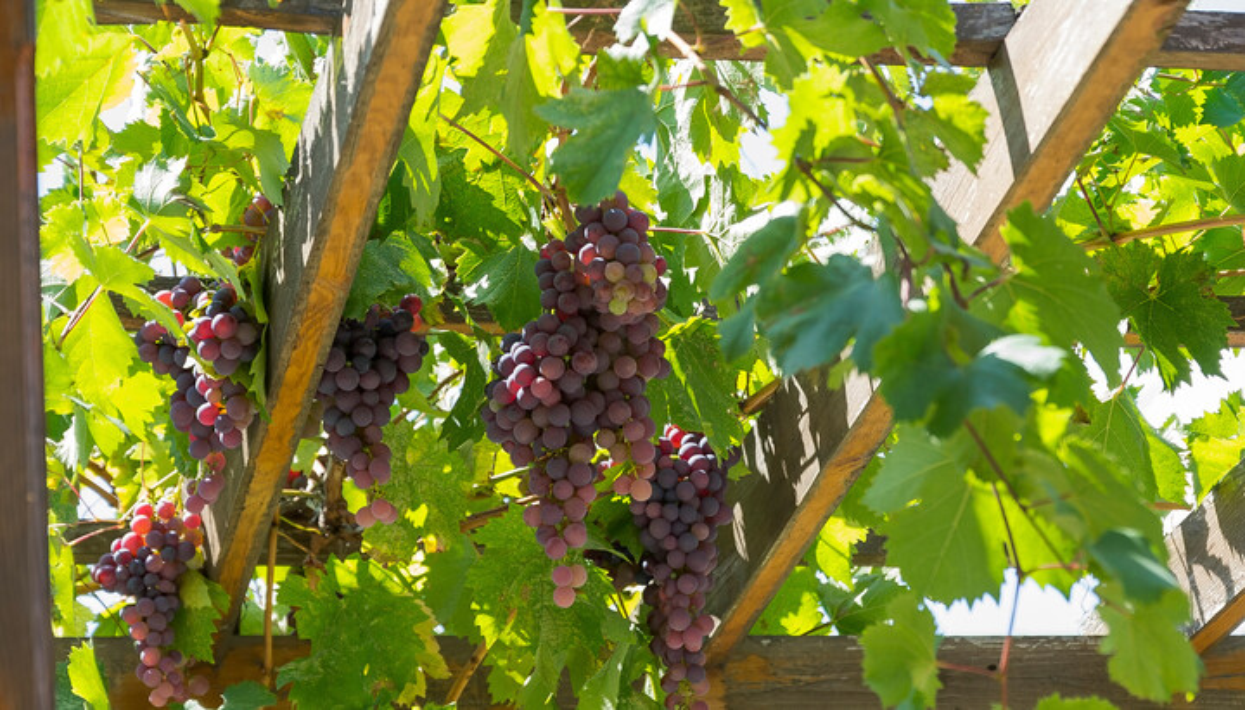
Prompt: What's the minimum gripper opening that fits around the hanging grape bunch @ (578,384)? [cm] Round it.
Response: Approximately 11 centimetres.

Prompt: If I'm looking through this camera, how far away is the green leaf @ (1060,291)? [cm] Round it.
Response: Approximately 108 centimetres.

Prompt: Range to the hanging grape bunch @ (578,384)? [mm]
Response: 1486 millimetres.

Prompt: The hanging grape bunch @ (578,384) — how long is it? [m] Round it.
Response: Around 0.28 metres long.

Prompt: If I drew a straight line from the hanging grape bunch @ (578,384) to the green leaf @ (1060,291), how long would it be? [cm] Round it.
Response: About 48 centimetres apart.

